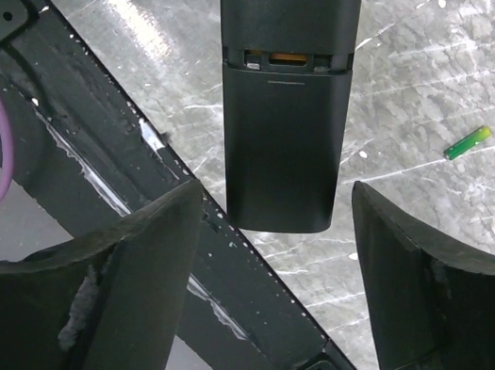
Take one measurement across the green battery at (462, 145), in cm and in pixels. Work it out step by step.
Real span ≈ 4.6 cm
Edge pixels: (446, 156), (489, 129)
Span in pixels = √((489 − 446)² + (156 − 129)²) = 51 px
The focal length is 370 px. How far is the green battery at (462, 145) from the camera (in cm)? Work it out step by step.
Depth = focal length × real span ÷ span in pixels = 370 × 4.6 ÷ 51 = 33.4 cm
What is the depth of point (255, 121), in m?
0.115
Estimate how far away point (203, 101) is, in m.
0.308
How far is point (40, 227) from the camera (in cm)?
32.1
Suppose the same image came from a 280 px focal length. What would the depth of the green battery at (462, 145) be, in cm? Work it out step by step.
Depth = focal length × real span ÷ span in pixels = 280 × 4.6 ÷ 51 = 25.3 cm
